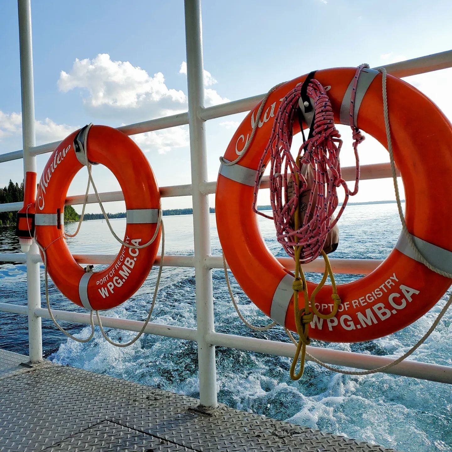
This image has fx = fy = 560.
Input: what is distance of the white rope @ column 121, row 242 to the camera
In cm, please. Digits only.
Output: 206.1
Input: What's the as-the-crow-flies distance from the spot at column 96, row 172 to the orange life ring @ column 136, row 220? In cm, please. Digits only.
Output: 28.9
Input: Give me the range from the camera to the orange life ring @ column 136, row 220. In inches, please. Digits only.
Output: 83.1
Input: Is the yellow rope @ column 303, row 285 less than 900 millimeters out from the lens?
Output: No.
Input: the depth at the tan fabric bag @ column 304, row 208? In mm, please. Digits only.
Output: 1647
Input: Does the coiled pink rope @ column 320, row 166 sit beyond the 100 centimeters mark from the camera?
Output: Yes.
